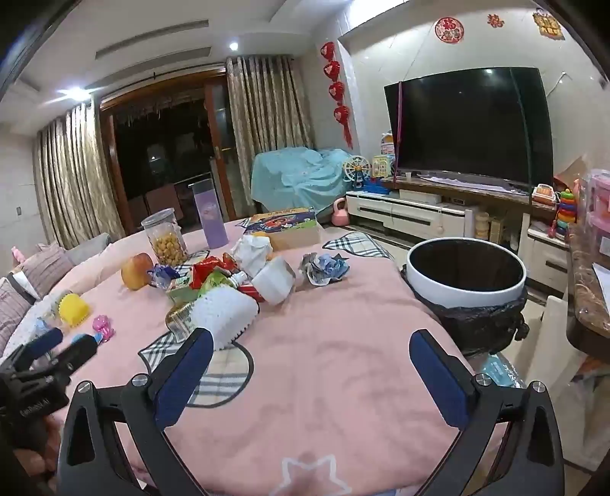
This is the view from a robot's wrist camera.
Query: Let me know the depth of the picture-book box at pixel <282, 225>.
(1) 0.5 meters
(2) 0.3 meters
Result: (1) 0.5 meters
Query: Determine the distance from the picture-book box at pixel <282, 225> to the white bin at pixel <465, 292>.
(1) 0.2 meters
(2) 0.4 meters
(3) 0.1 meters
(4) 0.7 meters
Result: (2) 0.4 meters
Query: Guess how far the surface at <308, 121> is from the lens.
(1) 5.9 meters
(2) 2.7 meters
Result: (2) 2.7 meters
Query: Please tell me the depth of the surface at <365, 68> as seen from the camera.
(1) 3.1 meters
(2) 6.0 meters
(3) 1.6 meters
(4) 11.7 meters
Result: (3) 1.6 meters
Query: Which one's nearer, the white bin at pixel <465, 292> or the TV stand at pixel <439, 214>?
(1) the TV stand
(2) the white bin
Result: (2) the white bin
